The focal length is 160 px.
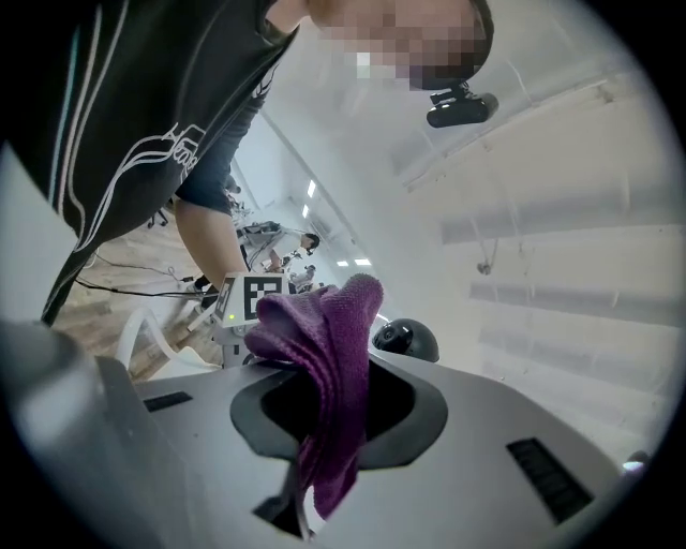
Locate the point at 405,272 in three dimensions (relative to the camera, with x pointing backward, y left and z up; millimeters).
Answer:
(-2809, -1137, -37)

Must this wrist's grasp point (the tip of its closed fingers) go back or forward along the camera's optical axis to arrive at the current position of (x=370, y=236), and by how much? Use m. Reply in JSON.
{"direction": "forward", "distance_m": 2.460}

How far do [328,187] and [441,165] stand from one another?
1.685 m

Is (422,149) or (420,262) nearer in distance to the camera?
(422,149)

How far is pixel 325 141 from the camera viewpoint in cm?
222.0

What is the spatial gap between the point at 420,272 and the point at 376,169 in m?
2.018

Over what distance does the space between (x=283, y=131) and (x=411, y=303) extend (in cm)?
375.5

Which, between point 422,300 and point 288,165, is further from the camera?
point 288,165

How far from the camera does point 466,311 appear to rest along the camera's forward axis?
11.004 ft

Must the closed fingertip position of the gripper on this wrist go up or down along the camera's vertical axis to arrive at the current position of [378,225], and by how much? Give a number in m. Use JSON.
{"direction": "up", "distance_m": 0.800}

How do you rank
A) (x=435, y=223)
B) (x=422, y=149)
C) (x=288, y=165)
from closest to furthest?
(x=422, y=149), (x=435, y=223), (x=288, y=165)

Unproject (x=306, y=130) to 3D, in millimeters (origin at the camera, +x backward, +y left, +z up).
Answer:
(-2121, 599, 2301)

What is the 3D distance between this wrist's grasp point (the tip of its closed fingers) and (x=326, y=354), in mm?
32

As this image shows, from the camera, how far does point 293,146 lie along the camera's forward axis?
2.103 m

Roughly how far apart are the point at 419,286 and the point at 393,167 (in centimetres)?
223.2

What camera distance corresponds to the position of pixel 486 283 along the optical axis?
2.696 metres

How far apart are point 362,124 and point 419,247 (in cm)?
241.8

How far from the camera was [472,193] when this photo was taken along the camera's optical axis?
180.8 cm

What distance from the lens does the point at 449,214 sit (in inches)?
92.84

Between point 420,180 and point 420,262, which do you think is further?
point 420,262

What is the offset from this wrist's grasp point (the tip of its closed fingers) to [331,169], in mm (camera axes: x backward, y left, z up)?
(-2193, 165, 1638)

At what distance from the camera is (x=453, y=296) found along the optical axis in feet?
10.441

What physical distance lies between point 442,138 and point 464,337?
432.9cm

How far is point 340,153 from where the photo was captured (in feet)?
7.564

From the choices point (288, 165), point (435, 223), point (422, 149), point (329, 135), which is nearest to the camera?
point (422, 149)

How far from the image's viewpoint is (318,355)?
0.076 m

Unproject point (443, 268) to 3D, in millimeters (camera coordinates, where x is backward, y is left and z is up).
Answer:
(-2998, -2053, 46)
